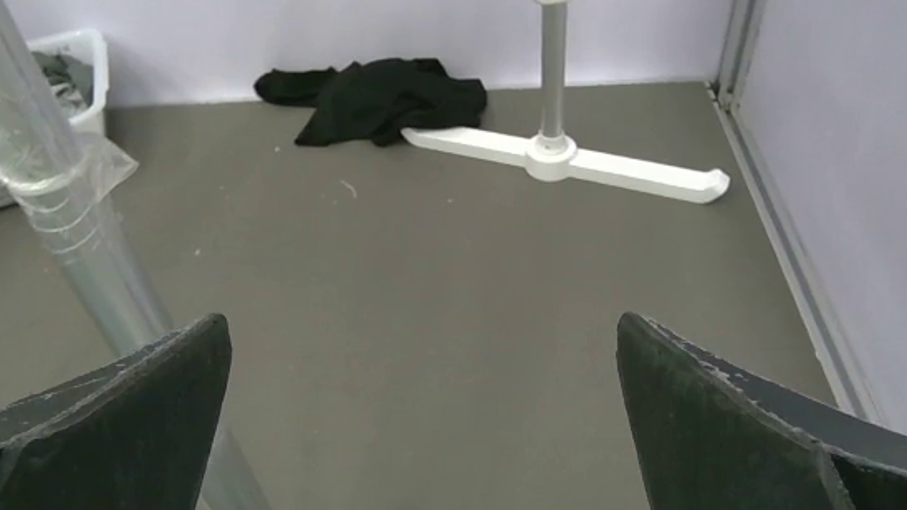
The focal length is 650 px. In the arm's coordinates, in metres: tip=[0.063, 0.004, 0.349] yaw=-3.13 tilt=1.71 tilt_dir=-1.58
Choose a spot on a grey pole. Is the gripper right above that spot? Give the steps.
Grey pole: at (42, 182)
Spot straight below the gripper: below the picture
Error right in the picture: about -0.105 m
Error up in the picture: about 0.047 m
Picture right, in the arm's axes = (cos(yaw), sin(yaw)) = (cos(-3.13), sin(-3.13)) = (-1.000, -0.012)
Picture up, in the arm's axes = (-sin(yaw), cos(yaw)) = (0.012, -1.000)
Move = error right * picture right + error up * picture up = -0.105 * (-1.000, -0.012) + 0.047 * (0.012, -1.000) = (0.106, -0.046) m
Goal = tip + move = (0.063, 0.004) + (0.106, -0.046) = (0.169, -0.042) m
Length of the move = sqrt(0.106^2 + (-0.046)^2) = 0.116 m
Lined up (within 0.02 m)? 0.116 >= 0.02, so no
